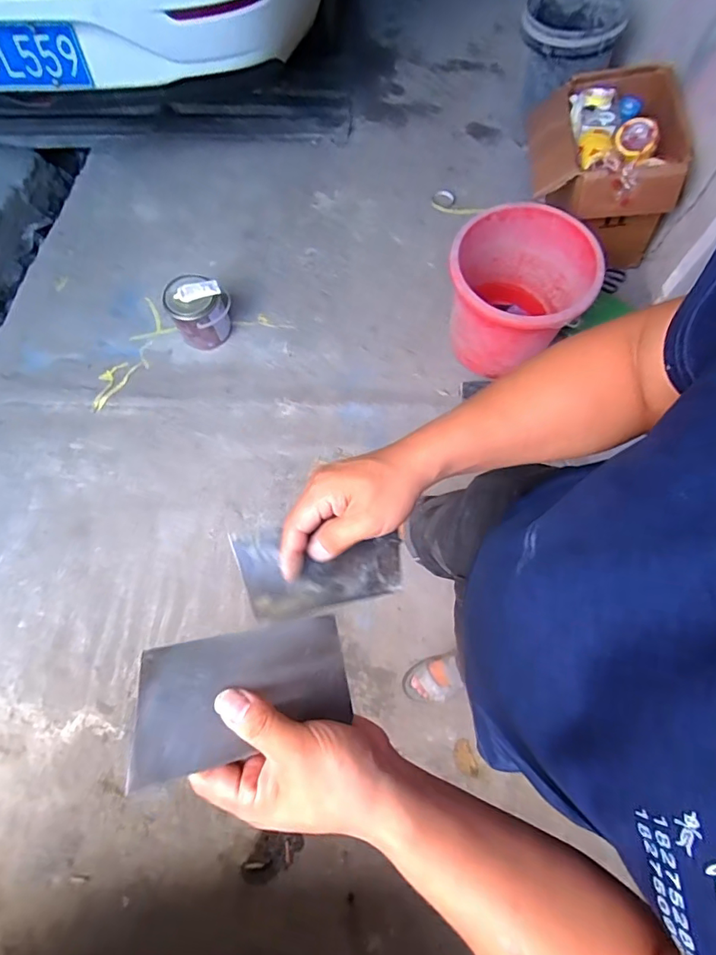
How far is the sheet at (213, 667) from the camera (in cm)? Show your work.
Edges: (133, 724), (347, 679)
True size ~ 14.1 cm
Size in the image = sqrt((347 - 133)**2 + (724 - 679)**2) = 219 px
Focal length ~ 480 px
Depth = focal length * true size / size in the image = 480 * 14.1 / 219 = 30.9 cm
